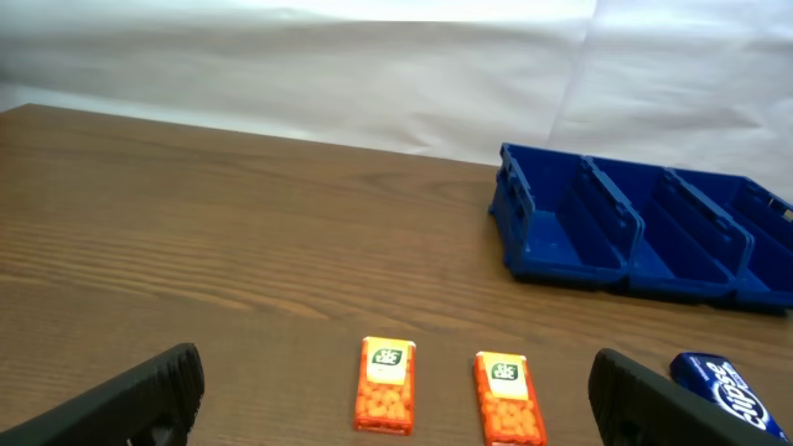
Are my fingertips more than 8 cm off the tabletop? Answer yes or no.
yes
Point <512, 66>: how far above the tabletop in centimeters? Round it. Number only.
15
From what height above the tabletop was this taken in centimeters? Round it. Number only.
24
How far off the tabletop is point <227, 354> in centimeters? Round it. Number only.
0
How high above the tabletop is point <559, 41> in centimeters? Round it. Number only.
18
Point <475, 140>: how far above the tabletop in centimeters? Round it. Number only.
4
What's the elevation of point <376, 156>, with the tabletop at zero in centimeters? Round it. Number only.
0
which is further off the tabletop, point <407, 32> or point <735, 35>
point <735, 35>
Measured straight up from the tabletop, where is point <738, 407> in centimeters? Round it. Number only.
3
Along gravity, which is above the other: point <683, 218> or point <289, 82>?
point <289, 82>
